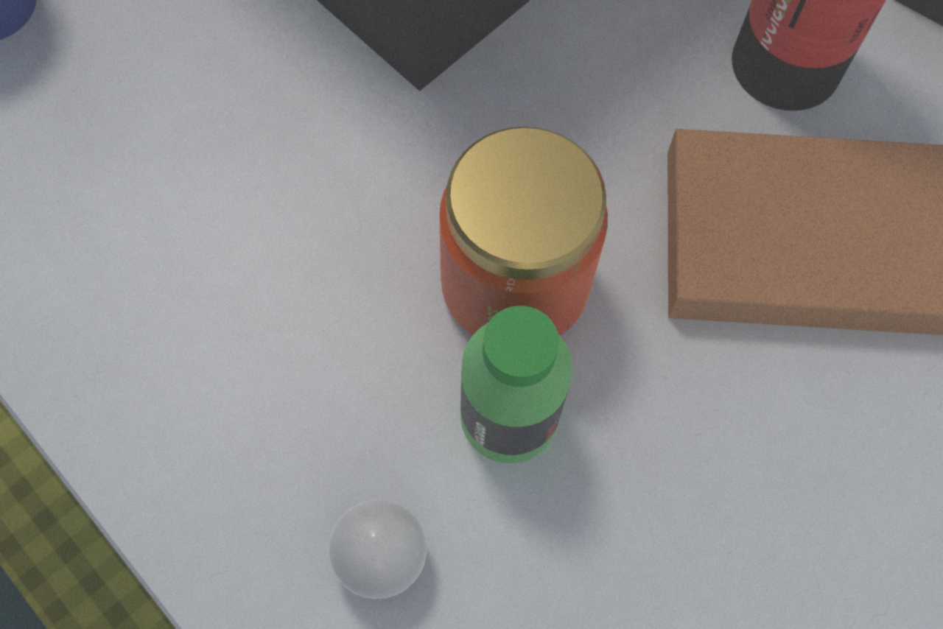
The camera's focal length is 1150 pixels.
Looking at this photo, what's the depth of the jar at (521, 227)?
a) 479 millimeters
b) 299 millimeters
a
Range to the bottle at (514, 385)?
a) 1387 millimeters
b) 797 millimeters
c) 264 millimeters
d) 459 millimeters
d
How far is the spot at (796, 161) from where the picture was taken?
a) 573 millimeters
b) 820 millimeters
a
